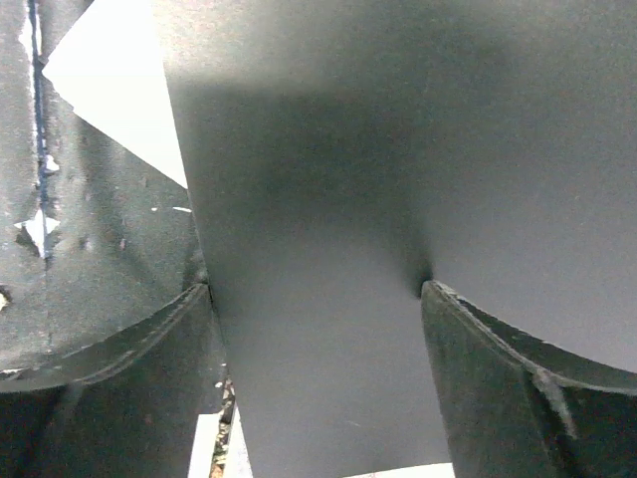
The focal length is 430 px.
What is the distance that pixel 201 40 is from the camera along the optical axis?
0.343 ft

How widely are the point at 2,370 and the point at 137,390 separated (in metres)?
0.094

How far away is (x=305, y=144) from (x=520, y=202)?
0.073m

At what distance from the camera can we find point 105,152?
0.117 m

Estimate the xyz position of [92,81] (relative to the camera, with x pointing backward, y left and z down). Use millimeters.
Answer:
(-106, 56, -39)

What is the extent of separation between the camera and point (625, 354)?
18.0cm

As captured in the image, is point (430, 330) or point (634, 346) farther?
point (634, 346)

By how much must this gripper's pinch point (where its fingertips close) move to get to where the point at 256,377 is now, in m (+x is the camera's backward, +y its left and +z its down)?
(-0.015, 0.025, 0.036)

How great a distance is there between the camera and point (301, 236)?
13.5 cm

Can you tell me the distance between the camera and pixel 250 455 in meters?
0.188

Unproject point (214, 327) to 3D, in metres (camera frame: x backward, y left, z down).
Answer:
(-0.143, 0.034, 0.029)

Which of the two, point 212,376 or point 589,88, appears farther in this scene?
point 212,376

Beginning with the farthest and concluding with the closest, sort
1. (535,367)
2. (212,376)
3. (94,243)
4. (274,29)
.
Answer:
(212,376) → (94,243) → (274,29) → (535,367)

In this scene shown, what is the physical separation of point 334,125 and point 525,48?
0.055 metres

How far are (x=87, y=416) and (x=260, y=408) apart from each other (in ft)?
0.386

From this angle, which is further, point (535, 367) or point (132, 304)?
point (132, 304)

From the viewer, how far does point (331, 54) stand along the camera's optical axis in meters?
0.109

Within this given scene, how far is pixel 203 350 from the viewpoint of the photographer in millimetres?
124

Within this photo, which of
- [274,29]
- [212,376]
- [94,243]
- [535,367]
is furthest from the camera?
[212,376]

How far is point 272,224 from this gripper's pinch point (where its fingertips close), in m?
0.032

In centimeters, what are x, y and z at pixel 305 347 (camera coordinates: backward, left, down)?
(-15.9, 0.5, 4.0)

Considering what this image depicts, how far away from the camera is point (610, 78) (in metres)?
0.121

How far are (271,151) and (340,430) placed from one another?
12.8cm

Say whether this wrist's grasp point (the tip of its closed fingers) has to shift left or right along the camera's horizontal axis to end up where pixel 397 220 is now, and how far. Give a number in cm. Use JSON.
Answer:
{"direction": "right", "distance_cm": 2.4}

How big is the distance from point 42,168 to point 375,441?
6.61 inches

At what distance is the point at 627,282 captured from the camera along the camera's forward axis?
160 mm

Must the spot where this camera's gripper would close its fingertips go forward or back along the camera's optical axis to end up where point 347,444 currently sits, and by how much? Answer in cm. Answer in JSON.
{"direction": "forward", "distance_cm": 4.3}
